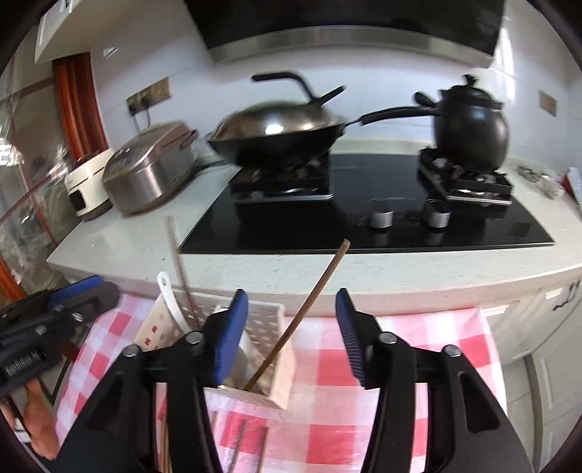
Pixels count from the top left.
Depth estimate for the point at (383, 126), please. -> It's about 65.5 cm away.
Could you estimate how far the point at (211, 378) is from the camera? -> I'd estimate 6.6 cm.
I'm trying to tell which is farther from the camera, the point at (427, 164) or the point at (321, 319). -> I'd go with the point at (427, 164).
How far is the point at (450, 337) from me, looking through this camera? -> About 26.6 cm.
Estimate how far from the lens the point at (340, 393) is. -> The camera is 24.4 cm from the point at (340, 393).
